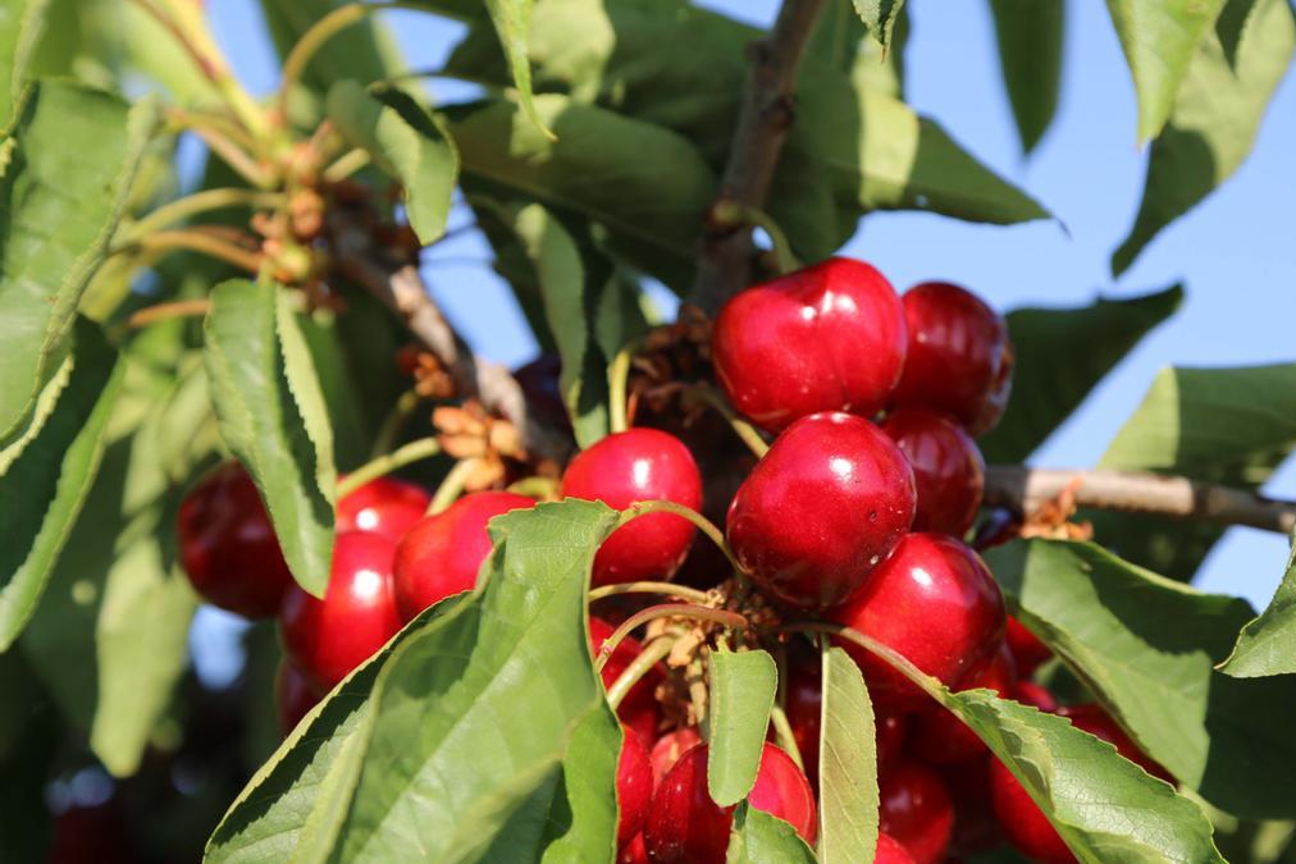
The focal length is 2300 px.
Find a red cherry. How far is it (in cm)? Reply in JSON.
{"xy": [821, 510], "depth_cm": 28.8}
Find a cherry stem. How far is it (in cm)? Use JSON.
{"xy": [667, 613], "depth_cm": 29.3}
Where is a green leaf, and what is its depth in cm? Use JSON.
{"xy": [1169, 677], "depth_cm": 31.7}
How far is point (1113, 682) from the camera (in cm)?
31.4
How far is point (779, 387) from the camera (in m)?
0.317
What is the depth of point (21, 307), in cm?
30.1
